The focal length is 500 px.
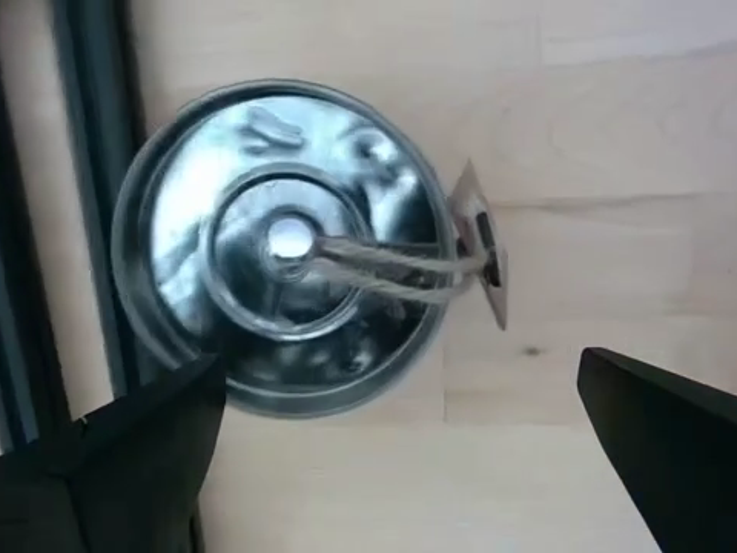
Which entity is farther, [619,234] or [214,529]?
[214,529]

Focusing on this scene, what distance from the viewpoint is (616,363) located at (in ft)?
0.315

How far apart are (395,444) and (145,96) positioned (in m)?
0.178

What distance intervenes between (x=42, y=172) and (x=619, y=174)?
22.7 cm

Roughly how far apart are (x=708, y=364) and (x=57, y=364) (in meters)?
0.275

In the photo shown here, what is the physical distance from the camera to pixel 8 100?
0.629 feet

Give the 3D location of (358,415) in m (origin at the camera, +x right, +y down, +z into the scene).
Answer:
(-0.005, 0.061, 0.219)

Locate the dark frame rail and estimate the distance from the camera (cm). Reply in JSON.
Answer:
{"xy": [88, 183], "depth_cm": 17.9}

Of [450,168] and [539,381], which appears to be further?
[539,381]

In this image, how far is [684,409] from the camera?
78mm

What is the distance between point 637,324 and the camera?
7.94 inches

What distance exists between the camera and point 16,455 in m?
0.063

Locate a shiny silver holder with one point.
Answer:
[284, 251]

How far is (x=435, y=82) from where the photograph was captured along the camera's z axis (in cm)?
18.2

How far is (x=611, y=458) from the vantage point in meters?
0.097

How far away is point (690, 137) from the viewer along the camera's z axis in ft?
0.600

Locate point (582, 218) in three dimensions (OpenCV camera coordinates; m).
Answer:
(0.082, -0.022, 0.192)

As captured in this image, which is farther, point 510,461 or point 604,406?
point 510,461
